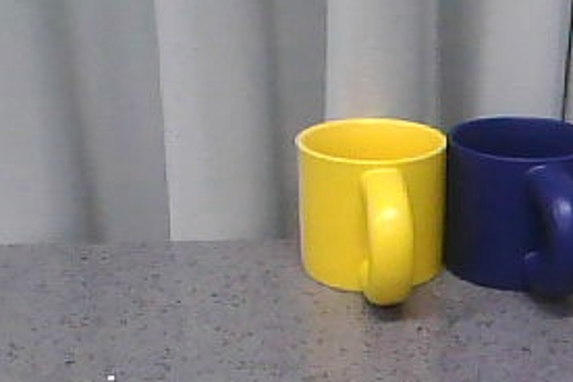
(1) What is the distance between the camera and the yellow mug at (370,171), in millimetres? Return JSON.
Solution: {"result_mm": 564}
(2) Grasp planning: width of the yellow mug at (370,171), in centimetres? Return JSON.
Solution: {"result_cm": 8.5}
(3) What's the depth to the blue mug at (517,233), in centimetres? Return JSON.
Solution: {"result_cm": 58.5}
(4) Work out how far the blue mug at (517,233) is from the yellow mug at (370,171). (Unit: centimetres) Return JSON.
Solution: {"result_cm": 9.3}
